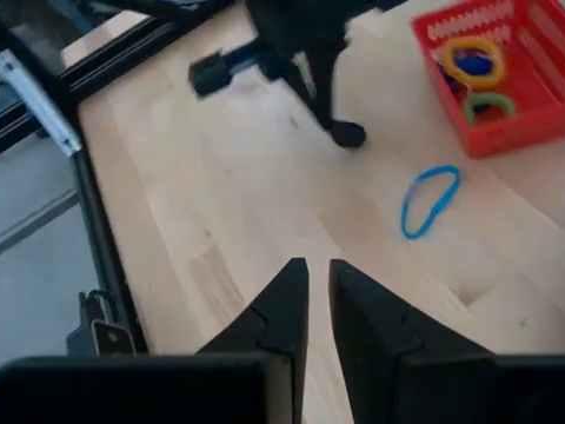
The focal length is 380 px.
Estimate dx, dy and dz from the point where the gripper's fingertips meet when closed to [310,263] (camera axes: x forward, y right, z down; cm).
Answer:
(22.1, 1.2, 2.6)

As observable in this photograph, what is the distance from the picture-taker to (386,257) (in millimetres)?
311

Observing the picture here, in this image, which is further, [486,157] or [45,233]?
[45,233]

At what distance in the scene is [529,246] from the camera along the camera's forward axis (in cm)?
28.0

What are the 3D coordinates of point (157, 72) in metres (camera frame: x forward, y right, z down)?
(0.557, -0.182, -0.204)

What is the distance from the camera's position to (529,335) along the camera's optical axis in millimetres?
253

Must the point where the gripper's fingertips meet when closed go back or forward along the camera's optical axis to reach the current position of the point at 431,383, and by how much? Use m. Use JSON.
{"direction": "back", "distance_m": 0.058}

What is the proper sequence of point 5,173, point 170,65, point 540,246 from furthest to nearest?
point 5,173 > point 170,65 > point 540,246

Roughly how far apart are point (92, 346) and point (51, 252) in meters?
1.601

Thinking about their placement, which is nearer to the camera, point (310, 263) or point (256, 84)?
point (310, 263)

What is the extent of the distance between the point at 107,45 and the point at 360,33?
1.310 feet

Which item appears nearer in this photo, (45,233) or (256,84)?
(256,84)

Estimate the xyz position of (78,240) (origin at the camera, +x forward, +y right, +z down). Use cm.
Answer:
(163.0, -86.8, 12.2)

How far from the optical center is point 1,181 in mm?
2044

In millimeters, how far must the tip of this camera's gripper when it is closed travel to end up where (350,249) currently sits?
220

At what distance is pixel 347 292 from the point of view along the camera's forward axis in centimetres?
8.7

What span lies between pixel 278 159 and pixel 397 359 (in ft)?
1.144

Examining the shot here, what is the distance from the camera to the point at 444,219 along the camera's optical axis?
12.24 inches

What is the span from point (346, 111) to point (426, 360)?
374 mm

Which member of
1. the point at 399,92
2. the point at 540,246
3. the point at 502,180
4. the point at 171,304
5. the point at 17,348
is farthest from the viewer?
the point at 17,348

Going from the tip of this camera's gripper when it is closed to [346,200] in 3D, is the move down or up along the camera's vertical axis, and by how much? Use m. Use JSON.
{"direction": "up", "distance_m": 0.028}

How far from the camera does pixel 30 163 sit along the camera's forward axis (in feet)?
6.716

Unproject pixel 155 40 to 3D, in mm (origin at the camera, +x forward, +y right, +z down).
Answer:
(575, -190, -258)

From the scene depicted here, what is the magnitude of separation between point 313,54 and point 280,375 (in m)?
0.289

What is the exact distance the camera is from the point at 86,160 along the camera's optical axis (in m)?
0.503

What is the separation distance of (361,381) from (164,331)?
0.980 ft

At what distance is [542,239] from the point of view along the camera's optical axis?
0.917ft
